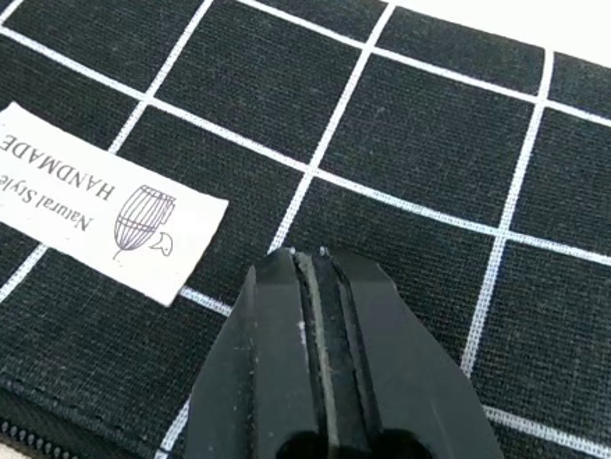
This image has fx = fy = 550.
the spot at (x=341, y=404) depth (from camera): 6.4 centimetres
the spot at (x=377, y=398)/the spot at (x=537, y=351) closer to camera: the spot at (x=377, y=398)
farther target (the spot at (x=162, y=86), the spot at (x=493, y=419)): the spot at (x=162, y=86)
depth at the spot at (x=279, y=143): 11.5 centimetres
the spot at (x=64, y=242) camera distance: 10.1 centimetres
